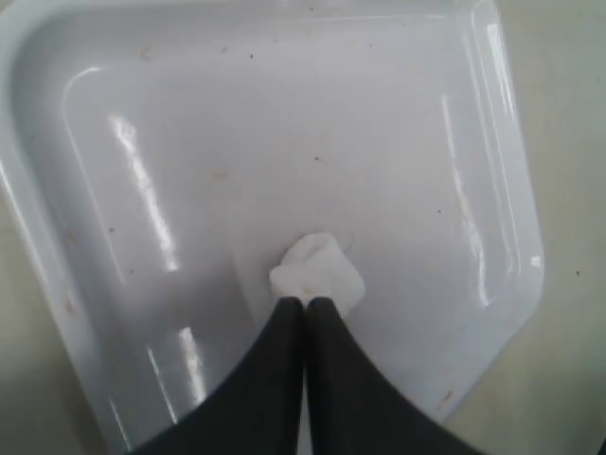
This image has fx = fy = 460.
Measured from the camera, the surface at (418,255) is 21.8 centimetres away.
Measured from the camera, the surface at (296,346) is 9.2 centimetres away.
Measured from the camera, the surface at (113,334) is 12.5 centimetres away.
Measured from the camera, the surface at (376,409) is 7.0 centimetres away.
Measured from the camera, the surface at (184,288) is 13.9 centimetres away.
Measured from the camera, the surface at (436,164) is 23.1 centimetres away.
